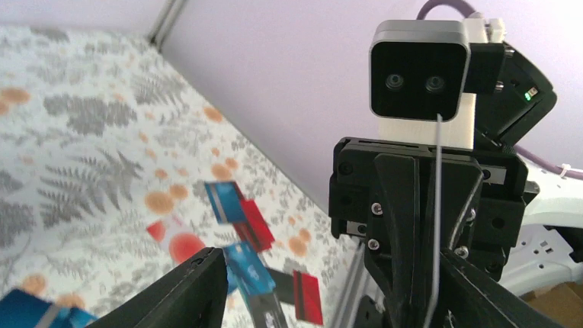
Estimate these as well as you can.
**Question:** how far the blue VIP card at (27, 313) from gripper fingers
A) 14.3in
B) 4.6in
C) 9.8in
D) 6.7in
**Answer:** A

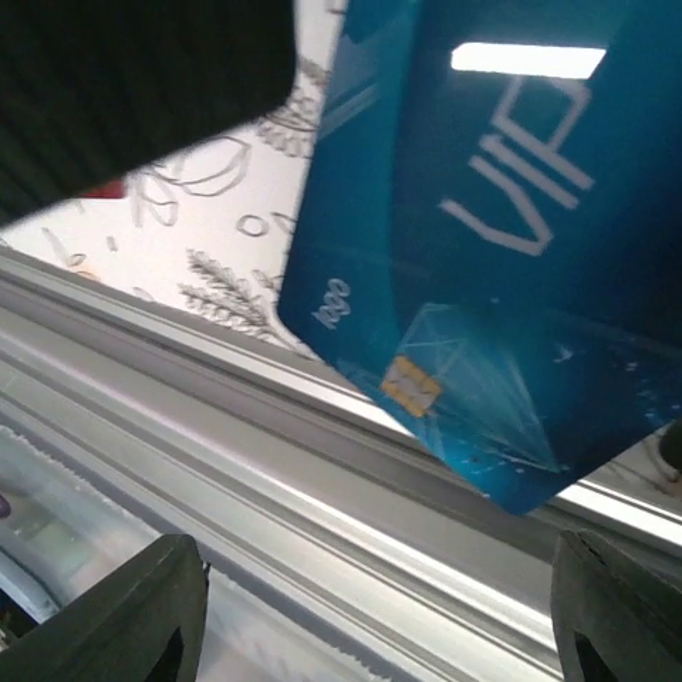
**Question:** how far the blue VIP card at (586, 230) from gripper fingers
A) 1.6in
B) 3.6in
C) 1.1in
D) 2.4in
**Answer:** D

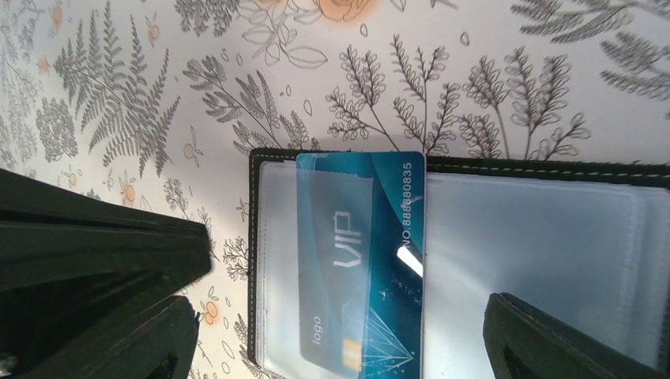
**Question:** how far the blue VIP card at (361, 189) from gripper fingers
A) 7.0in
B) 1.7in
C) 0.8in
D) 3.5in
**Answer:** B

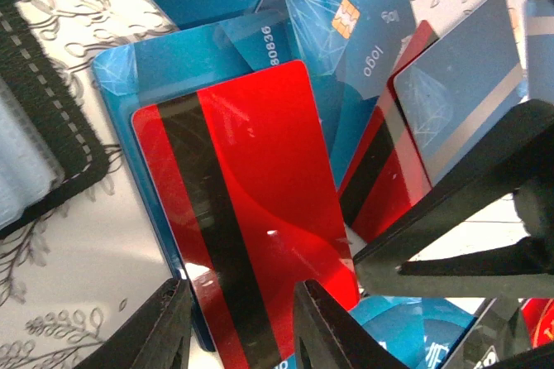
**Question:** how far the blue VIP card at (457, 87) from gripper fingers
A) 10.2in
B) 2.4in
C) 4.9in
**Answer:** C

